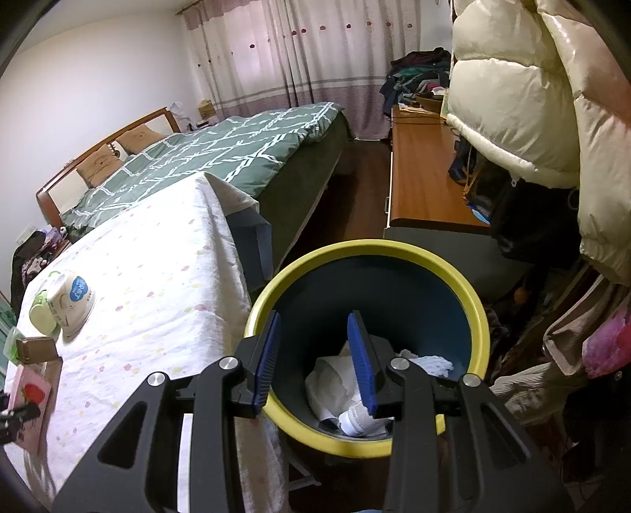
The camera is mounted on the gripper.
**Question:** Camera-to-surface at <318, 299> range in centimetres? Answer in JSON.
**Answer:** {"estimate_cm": 30.2}

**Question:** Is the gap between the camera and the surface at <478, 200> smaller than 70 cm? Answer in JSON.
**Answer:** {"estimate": true}

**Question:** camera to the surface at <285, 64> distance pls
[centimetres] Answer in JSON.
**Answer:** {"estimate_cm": 214.1}

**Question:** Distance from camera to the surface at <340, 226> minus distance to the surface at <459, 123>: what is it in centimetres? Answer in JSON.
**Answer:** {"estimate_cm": 122.4}

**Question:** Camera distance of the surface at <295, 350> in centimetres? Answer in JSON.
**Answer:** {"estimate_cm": 29.6}

